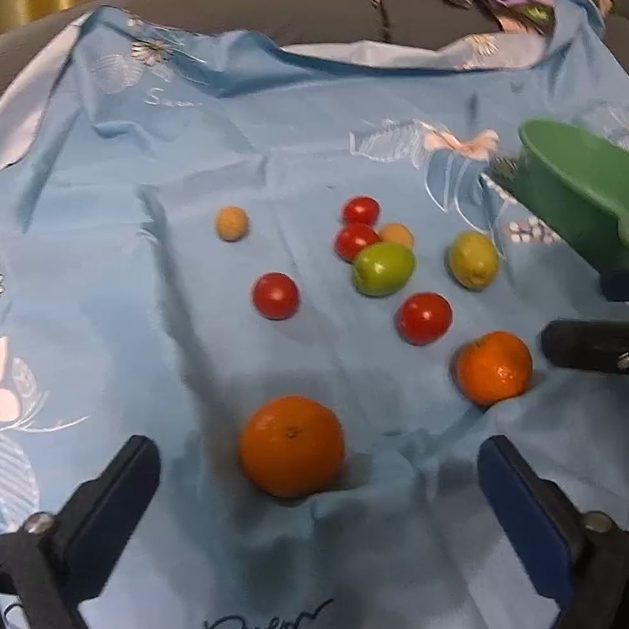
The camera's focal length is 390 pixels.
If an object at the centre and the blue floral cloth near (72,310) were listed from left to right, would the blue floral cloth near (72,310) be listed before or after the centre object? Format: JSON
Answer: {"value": "before"}
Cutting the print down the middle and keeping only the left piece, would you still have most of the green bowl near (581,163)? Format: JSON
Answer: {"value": "no"}
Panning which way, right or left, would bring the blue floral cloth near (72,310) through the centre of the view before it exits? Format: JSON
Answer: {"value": "left"}
